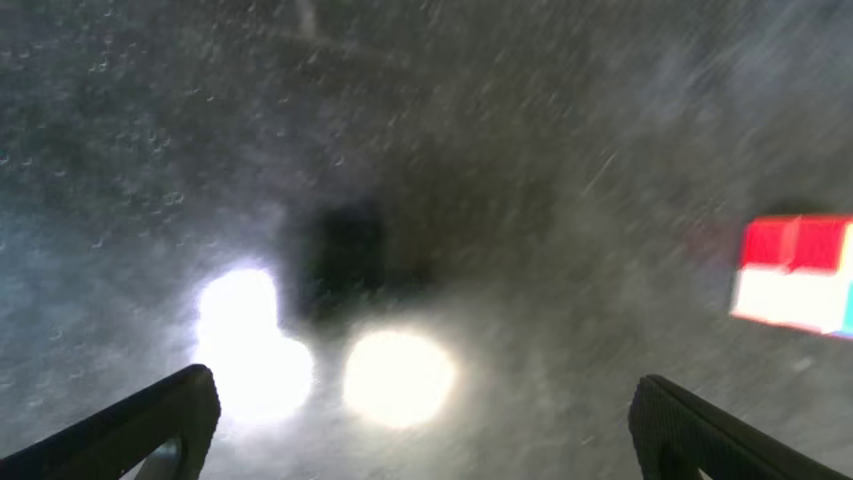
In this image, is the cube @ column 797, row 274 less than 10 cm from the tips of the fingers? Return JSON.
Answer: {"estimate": false}
